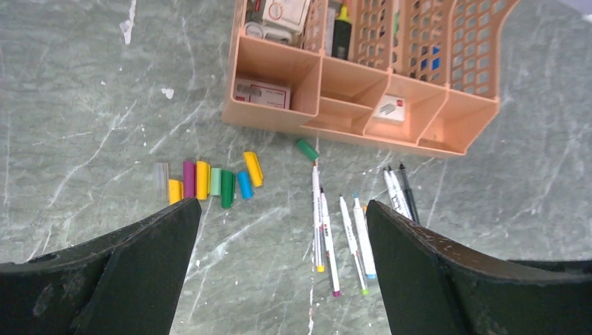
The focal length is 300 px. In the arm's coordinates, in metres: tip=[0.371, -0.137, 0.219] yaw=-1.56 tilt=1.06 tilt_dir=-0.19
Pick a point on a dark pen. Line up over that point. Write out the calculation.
Dark pen: at (408, 191)
Going straight down, the gripper lands at: (230, 207)
Offset right in the picture ~ 0.240 m
Offset up in the picture ~ 0.025 m
Picture right, in the arm's axes = (cos(yaw), sin(yaw)) = (cos(-1.56), sin(-1.56)) = (0.011, -1.000)
Picture up, in the arm's axes = (-sin(yaw), cos(yaw)) = (1.000, 0.011)
Move = offset right * picture right + offset up * picture up = 0.240 * (0.011, -1.000) + 0.025 * (1.000, 0.011) = (0.028, -0.240) m
Goal = tip + move = (0.371, -0.137) + (0.028, -0.240) = (0.399, -0.377) m
Distance to move = sqrt(0.028**2 + (-0.240)**2) = 0.242 m
Lined up to begin with (within 0.02 m)? 0.242 >= 0.02, so no
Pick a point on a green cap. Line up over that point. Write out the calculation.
Green cap: at (307, 149)
Going straight down, the gripper lands at: (230, 207)
Offset right in the picture ~ 0.089 m
Offset up in the picture ~ 0.072 m
Picture right, in the arm's axes = (cos(yaw), sin(yaw)) = (cos(-1.56), sin(-1.56)) = (0.011, -1.000)
Picture up, in the arm's axes = (-sin(yaw), cos(yaw)) = (1.000, 0.011)
Move = offset right * picture right + offset up * picture up = 0.089 * (0.011, -1.000) + 0.072 * (1.000, 0.011) = (0.073, -0.088) m
Goal = tip + move = (0.371, -0.137) + (0.073, -0.088) = (0.444, -0.225) m
Distance to move = sqrt(0.073**2 + (-0.088)**2) = 0.114 m
Lined up to begin with (within 0.02 m)? 0.114 >= 0.02, so no
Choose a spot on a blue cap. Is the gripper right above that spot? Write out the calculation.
Blue cap: at (243, 177)
Going straight down, the gripper lands at: (230, 207)
Offset right in the picture ~ 0.011 m
Offset up in the picture ~ 0.034 m
Picture right, in the arm's axes = (cos(yaw), sin(yaw)) = (cos(-1.56), sin(-1.56)) = (0.011, -1.000)
Picture up, in the arm's axes = (-sin(yaw), cos(yaw)) = (1.000, 0.011)
Move = offset right * picture right + offset up * picture up = 0.011 * (0.011, -1.000) + 0.034 * (1.000, 0.011) = (0.034, -0.011) m
Goal = tip + move = (0.371, -0.137) + (0.034, -0.011) = (0.405, -0.148) m
Distance to move = sqrt(0.034**2 + (-0.011)**2) = 0.036 m
Lined up (within 0.02 m)? 0.036 >= 0.02, so no
